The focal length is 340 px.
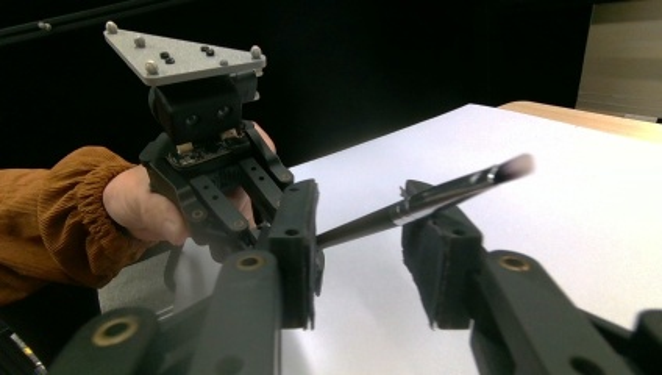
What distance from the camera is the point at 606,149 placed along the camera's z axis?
1.178ft

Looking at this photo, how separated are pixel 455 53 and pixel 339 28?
1.222ft

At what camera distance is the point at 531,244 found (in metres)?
0.27

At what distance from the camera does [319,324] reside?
25.0cm

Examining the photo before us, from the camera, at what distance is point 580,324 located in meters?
0.06

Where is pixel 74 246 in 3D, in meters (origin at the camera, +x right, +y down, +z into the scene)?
(-0.195, 0.045, 0.257)

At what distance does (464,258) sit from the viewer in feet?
0.25

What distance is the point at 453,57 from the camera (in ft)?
3.40

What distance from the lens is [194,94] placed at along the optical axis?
0.19 m

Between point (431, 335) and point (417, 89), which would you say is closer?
point (431, 335)

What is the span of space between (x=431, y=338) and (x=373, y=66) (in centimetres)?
89.9

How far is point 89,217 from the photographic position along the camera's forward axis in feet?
0.82

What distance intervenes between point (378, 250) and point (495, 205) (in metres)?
0.12

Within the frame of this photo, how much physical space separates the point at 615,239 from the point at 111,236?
0.38 m

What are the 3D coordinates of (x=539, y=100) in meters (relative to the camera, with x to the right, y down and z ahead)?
(0.723, -0.300, 1.159)

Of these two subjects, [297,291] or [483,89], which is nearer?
[297,291]

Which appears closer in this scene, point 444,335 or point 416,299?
point 444,335
